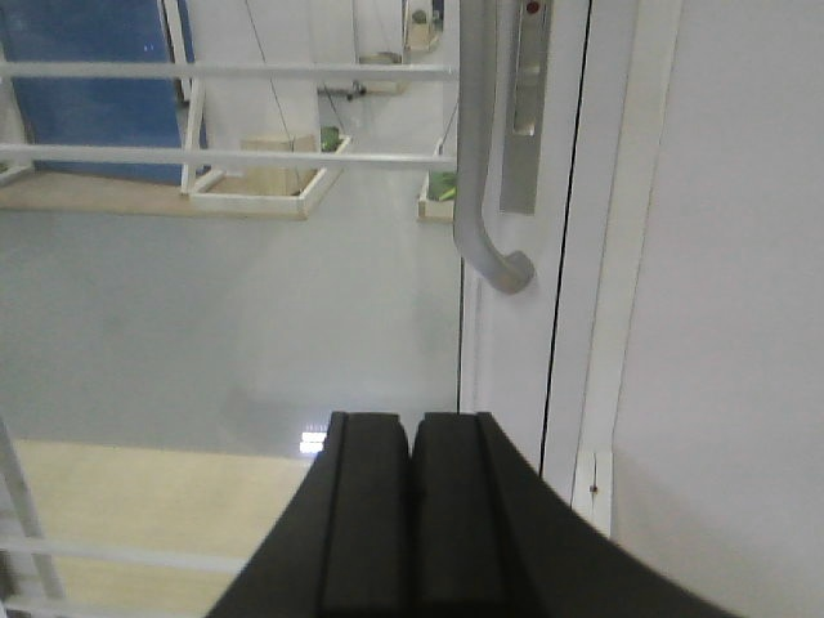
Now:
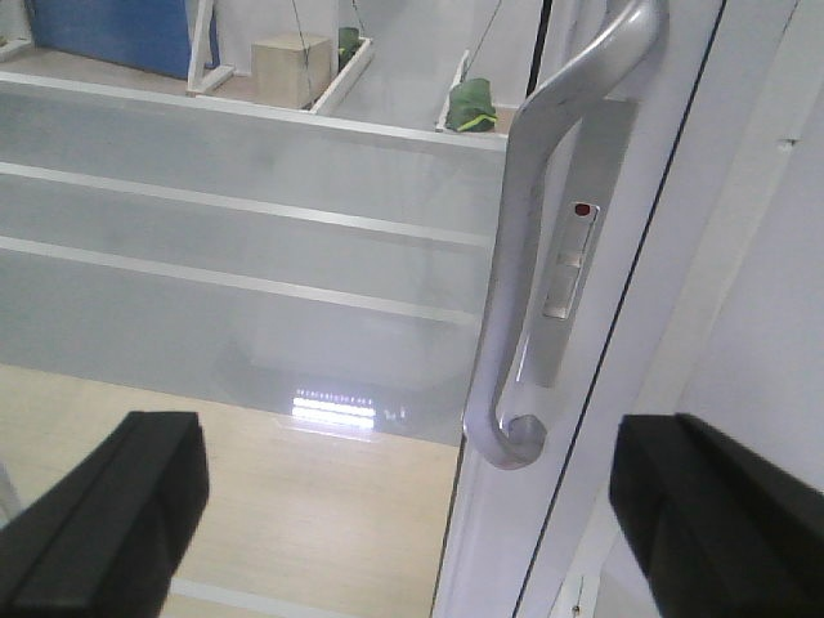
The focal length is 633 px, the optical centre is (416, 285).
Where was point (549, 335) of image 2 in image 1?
[521, 156]
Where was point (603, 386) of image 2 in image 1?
[577, 203]
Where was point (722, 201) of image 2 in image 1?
out of view
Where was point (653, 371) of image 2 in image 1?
[618, 177]
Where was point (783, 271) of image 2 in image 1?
[709, 50]
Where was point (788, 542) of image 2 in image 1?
on the gripper
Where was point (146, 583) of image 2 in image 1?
on the gripper
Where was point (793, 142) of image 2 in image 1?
out of view
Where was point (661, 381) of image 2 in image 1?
[627, 189]
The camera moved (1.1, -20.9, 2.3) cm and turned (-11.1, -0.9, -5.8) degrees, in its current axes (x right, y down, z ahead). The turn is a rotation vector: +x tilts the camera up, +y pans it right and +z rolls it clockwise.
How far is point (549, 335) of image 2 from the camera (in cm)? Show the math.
Match in image 1: (521, 156)
Lens distortion: small
Without the rotation = (521, 156) rotated by (11.1, 0.9, 5.8) degrees = (558, 34)
Parallax in y = 34 − 335 = -301 px
Pixels from centre = 34 − 285 = -251 px
Depth = (focal length × move down − pixels from centre × move ahead) ÷ parallax = (633 × (-20.9) − (-251) × 2.3) ÷ (-301) = (-13229.7 − (-577.3)) ÷ (-301) = -12652.4 ÷ (-301) = 42.0 cm
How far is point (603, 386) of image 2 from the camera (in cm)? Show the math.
Match in image 1: (577, 203)
Lens distortion: small
Without the rotation = (577, 203) rotated by (11.1, 0.9, 5.8) degrees = (609, 91)
Parallax in y = 91 − 386 = -295 px
Pixels from centre = 91 − 285 = -194 px
Depth = (focal length × move down − pixels from centre × move ahead) ÷ parallax = (633 × (-20.9) − (-194) × 2.3) ÷ (-295) = (-13229.7 − (-446.2)) ÷ (-295) = -12783.5 ÷ (-295) = 43.3 cm
